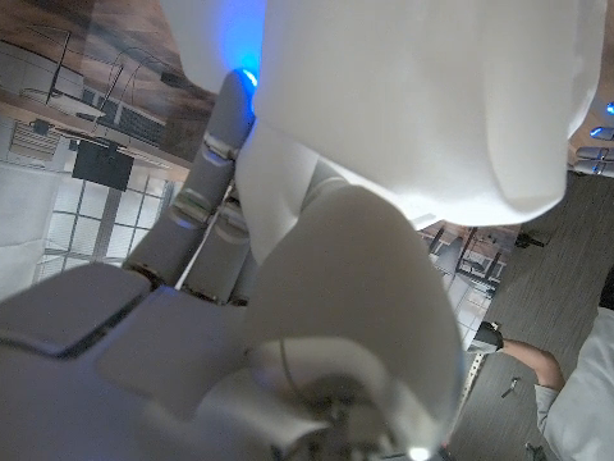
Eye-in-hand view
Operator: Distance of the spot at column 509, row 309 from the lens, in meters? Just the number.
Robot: 1.690
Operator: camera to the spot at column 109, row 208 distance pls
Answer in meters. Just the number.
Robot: 0.466
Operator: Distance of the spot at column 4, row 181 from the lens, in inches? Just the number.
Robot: 15.1
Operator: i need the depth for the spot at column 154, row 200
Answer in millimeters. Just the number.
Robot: 491
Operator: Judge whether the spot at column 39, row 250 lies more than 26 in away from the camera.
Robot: nope
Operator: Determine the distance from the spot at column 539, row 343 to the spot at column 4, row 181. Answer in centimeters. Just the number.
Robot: 212.1
